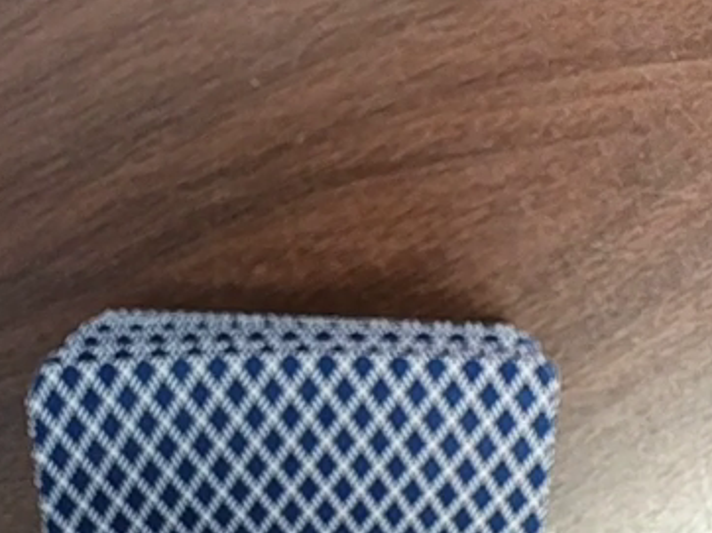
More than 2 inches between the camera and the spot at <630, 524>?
Yes.
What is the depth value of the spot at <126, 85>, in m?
~0.089 meters.
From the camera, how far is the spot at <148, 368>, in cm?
~7.0 centimeters.
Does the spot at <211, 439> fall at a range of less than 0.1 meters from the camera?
Yes.
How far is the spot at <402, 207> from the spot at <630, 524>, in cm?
~6.1 centimeters.
